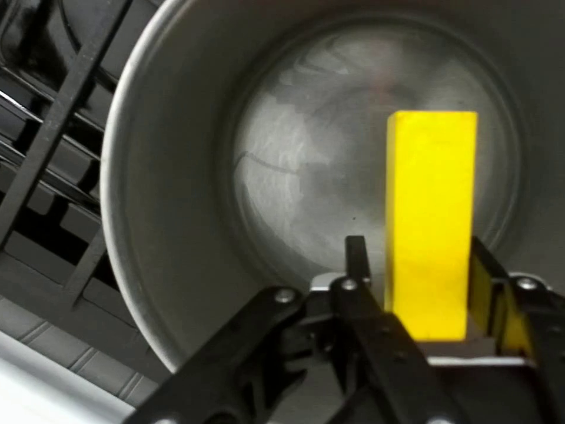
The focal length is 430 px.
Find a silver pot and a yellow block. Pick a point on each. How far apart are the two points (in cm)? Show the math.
Silver pot: at (265, 84), depth ≈ 21.7 cm
Yellow block: at (430, 136), depth ≈ 14.8 cm
Gap across the image ≈ 7.8 cm
Depth gap = 21.7 - 14.8 = 6.9 cm
Straight-line distance = √(gap across the image² + depth gap²) = √(7.8² + 6.9²) = 10.4 cm
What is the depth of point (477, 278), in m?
0.147
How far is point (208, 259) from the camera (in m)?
0.197
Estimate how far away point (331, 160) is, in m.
0.227
